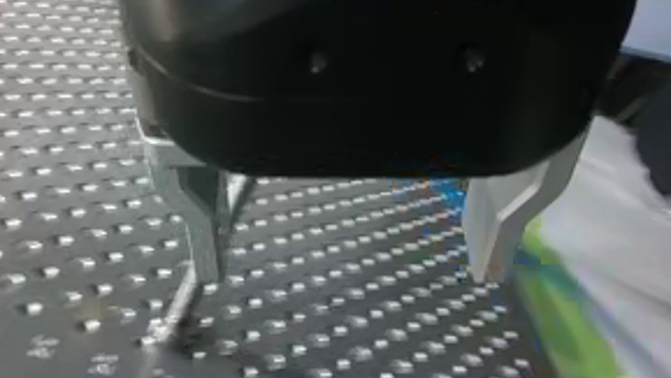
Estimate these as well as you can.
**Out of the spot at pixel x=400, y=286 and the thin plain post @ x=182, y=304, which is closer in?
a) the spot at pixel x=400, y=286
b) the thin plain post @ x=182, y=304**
b

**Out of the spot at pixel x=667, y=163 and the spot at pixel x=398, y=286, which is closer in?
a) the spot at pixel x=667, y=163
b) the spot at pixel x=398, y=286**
b

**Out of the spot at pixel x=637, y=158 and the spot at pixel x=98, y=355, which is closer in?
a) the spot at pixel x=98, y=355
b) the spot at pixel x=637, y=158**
a

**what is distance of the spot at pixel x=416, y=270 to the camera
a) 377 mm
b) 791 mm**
a

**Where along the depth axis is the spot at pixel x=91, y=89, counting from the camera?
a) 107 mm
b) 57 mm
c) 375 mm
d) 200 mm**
c

